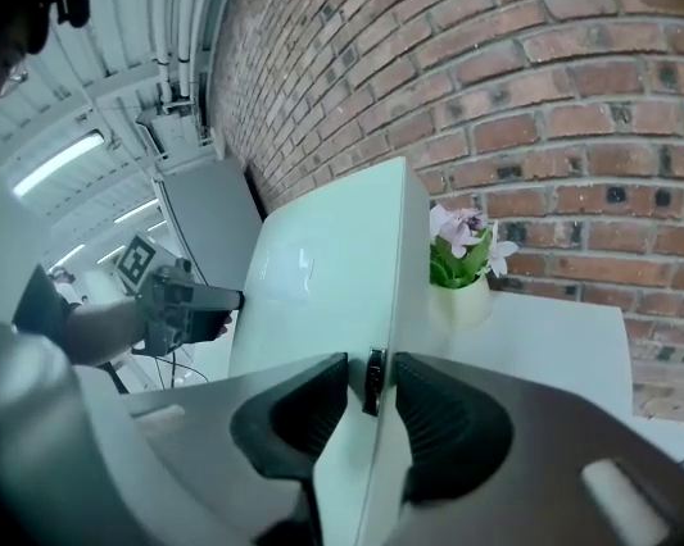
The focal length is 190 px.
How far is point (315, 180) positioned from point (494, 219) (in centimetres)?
60.0

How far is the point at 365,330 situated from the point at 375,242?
5.5 cm

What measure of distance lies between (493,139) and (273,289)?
383 millimetres

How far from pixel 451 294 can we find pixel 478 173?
22.2cm

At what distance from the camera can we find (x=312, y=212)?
16.0 centimetres

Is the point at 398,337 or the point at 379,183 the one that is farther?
the point at 379,183

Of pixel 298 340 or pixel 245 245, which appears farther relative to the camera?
pixel 245 245

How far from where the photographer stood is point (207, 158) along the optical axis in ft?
5.046

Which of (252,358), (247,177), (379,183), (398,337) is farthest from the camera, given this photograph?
(247,177)

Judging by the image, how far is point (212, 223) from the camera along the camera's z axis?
1074 millimetres

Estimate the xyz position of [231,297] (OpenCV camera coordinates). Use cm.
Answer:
(-13.5, 3.2, 22.7)

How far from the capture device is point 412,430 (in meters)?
0.084

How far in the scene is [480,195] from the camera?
0.925 ft

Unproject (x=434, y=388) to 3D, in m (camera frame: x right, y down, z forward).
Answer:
(0.036, 0.049, 0.068)

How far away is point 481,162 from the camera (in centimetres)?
24.9

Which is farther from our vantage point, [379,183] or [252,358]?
[252,358]

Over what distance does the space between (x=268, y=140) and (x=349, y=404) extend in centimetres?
106.3

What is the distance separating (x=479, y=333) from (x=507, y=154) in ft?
0.984

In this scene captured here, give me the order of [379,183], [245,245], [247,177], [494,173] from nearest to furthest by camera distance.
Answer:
[379,183]
[494,173]
[245,245]
[247,177]

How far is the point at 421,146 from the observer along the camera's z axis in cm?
32.0

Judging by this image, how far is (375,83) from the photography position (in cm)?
30.7

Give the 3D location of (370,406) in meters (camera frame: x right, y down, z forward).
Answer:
(0.015, 0.081, 0.104)

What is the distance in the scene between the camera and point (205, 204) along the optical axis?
103.7 cm
